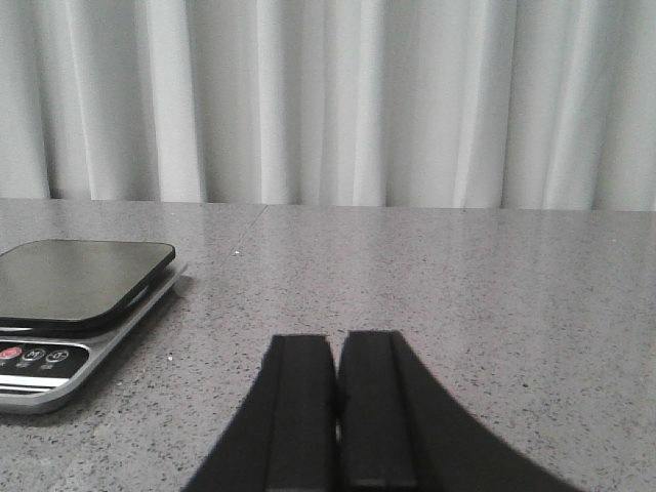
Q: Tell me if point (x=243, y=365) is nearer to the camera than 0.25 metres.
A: Nope.
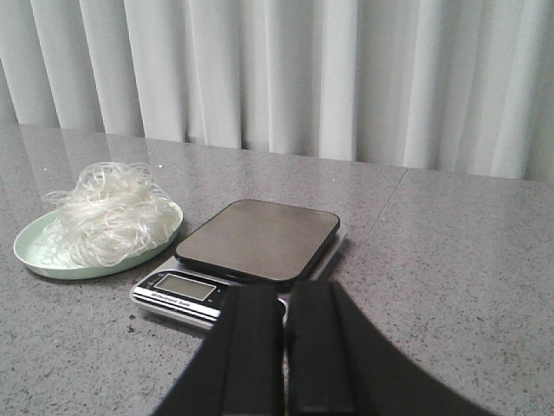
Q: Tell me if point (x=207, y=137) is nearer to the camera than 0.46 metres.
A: Nope.
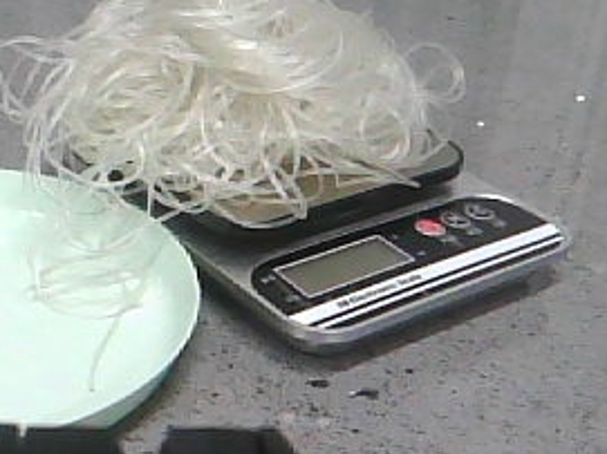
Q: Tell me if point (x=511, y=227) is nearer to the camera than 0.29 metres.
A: Nope.
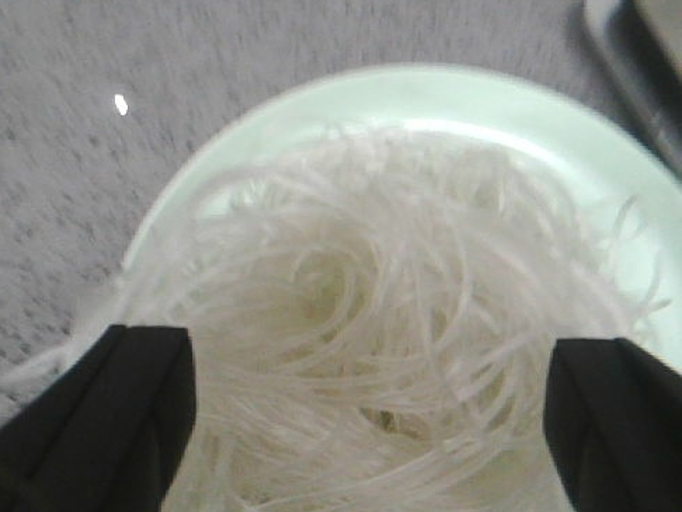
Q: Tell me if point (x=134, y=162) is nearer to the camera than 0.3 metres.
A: Yep.
